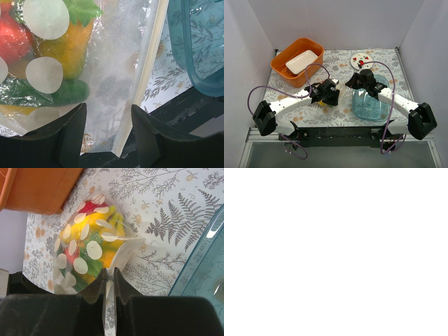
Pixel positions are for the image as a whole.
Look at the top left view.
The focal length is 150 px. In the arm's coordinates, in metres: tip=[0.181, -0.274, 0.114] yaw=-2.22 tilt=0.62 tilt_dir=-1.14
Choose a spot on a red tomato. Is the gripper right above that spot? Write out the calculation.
Red tomato: pixel (9, 37)
Where the gripper would land: (90, 81)
Offset right in the picture ≈ -0.073 m
Offset up in the picture ≈ 0.069 m
Picture right, in the arm's axes = (cos(yaw), sin(yaw)) = (cos(-2.22), sin(-2.22)) = (-0.605, -0.797)
Picture up, in the arm's axes = (-sin(yaw), cos(yaw)) = (0.797, -0.605)
Move = offset right × picture right + offset up × picture up = -0.073 × (-0.605, -0.797) + 0.069 × (0.797, -0.605) = (0.099, 0.016) m
Goal = tip + move = (0.181, -0.274) + (0.099, 0.016) = (0.280, -0.258) m
Distance to move = √(0.099² + 0.016²) = 0.100 m
Lined up (within 0.02 m)? 0.100 ≥ 0.02, so no
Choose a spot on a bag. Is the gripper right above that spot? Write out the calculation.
Bag: pixel (113, 70)
Where the gripper would land: (90, 81)
Offset right in the picture ≈ 0.037 m
Offset up in the picture ≈ 0.018 m
Picture right, in the arm's axes = (cos(yaw), sin(yaw)) = (cos(-2.22), sin(-2.22)) = (-0.605, -0.797)
Picture up, in the arm's axes = (-sin(yaw), cos(yaw)) = (0.797, -0.605)
Move = offset right × picture right + offset up × picture up = 0.037 × (-0.605, -0.797) + 0.018 × (0.797, -0.605) = (-0.008, -0.040) m
Goal = tip + move = (0.181, -0.274) + (-0.008, -0.040) = (0.173, -0.314) m
Distance to move = √((-0.008)² + (-0.040)²) = 0.041 m
Lined up (within 0.02 m)? 0.041 ≥ 0.02, so no
